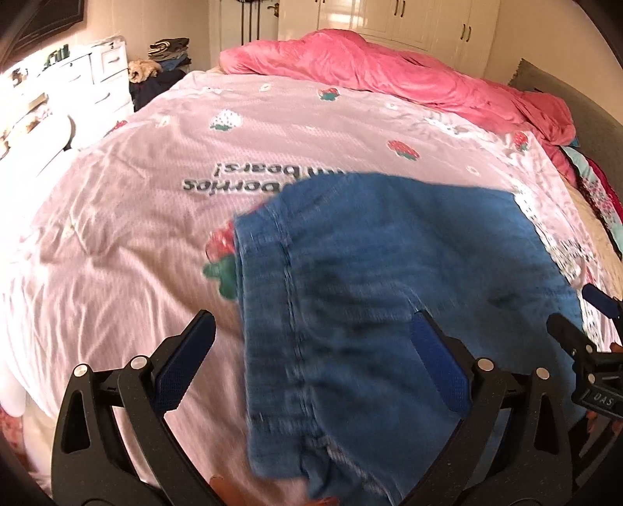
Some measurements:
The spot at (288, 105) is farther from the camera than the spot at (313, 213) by 19.9 cm.
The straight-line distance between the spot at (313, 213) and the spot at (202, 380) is 16.3 cm.
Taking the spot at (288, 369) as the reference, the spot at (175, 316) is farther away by 2.1 cm.
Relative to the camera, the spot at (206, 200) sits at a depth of 23.6 cm.
